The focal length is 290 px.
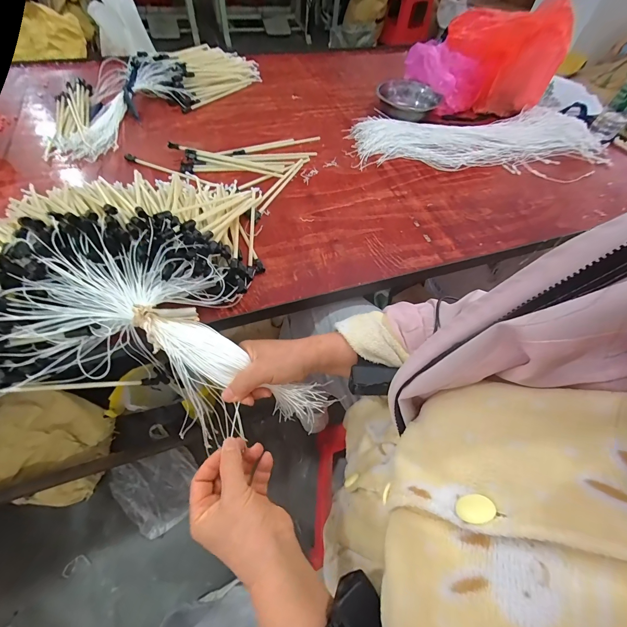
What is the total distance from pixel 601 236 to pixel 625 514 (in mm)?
149

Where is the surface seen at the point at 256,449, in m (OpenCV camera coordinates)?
(-0.061, 0.147, 0.315)

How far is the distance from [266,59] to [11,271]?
36.85 inches

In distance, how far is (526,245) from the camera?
1.676ft

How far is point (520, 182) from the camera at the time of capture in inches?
24.89

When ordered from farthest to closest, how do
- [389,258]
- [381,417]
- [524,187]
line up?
[524,187] > [389,258] > [381,417]

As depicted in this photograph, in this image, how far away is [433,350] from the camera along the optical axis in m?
0.236

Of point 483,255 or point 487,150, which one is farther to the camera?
point 487,150

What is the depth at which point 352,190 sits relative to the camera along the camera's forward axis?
57.6 cm

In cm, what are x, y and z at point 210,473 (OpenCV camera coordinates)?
(-10.7, 16.7, 30.4)

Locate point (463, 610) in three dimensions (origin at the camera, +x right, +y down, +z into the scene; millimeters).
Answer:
(78, 154, 150)

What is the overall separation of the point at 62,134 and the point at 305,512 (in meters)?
1.076

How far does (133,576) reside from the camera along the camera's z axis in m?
0.724

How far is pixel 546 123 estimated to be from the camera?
75.2cm

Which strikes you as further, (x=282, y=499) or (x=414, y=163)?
(x=282, y=499)

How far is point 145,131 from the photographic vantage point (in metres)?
0.651

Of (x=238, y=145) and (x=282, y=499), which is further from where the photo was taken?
(x=282, y=499)

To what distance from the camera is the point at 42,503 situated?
768 millimetres

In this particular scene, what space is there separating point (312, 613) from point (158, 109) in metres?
0.945

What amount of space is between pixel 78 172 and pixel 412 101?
0.791m

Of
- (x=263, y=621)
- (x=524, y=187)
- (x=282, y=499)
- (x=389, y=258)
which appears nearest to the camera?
(x=263, y=621)

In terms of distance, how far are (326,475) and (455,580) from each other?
67.4 centimetres

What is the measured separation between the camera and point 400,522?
0.206 m
